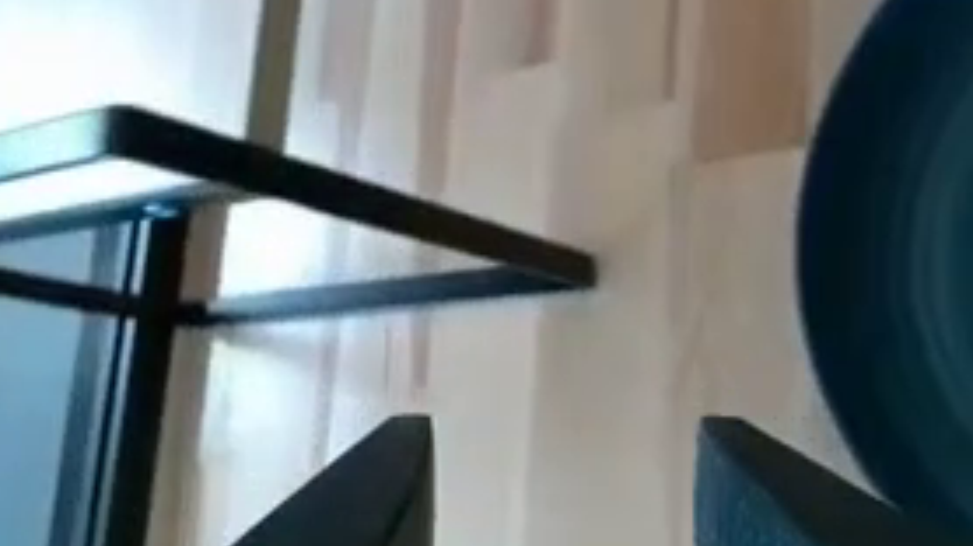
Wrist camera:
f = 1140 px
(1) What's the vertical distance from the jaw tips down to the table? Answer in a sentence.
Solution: I'd estimate 8.1 inches.
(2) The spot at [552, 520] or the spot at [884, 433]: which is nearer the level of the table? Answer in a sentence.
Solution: It's the spot at [552, 520].
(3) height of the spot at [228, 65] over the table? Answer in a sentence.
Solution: Its height is 5.8 inches.
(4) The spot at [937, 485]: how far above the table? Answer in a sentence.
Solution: Its height is 0.8 inches.
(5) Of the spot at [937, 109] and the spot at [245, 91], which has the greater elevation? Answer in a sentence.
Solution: It's the spot at [245, 91].
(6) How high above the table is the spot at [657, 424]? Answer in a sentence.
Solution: Its height is 0.0 inches.
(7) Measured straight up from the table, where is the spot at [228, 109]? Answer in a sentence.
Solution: It's 5.8 inches up.
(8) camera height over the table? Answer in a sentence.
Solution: The camera is at 11.8 inches.
